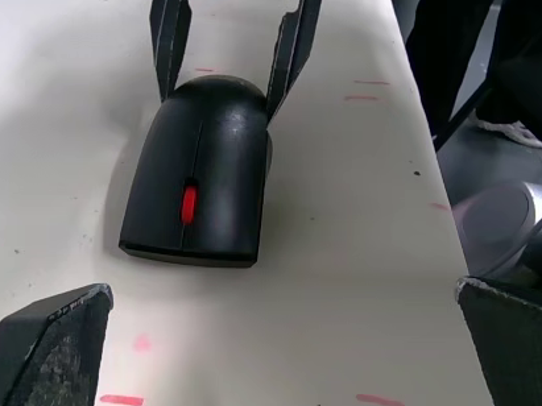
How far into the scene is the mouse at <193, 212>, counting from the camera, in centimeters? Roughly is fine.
22 centimeters

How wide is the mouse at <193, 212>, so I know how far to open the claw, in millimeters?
58 millimeters

